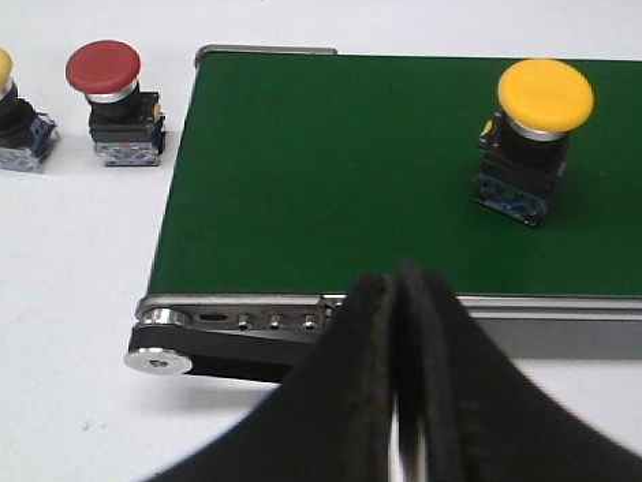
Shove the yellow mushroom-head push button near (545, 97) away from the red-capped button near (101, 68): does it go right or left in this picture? right
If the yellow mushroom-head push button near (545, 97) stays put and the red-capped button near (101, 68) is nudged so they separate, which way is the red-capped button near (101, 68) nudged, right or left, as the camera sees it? left
